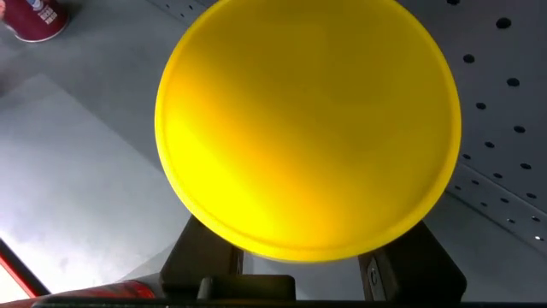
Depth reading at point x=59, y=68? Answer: 0.336 m.
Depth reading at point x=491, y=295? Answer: 0.239 m.
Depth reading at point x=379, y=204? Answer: 0.063 m.
